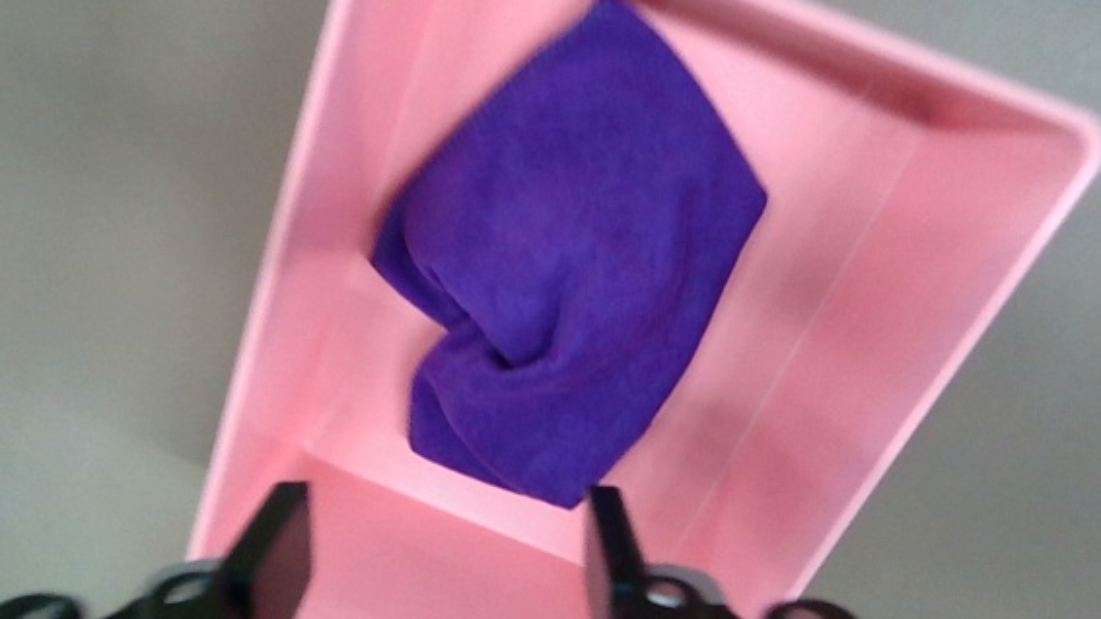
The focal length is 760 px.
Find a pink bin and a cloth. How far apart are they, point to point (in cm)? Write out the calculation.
Pink bin: pixel (919, 176), depth ~ 31.9 cm
Cloth: pixel (568, 234), depth ~ 33.9 cm
Offset in the image plane ~ 15.0 cm
Depth offset = 33.9 - 31.9 = 2.0 cm
Distance = sqrt(offset in the image plane**2 + depth offset**2) = sqrt(15.0**2 + 2.0**2) = 15.1 cm
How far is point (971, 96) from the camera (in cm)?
24.2
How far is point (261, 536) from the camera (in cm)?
13.3
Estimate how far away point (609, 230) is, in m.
0.337
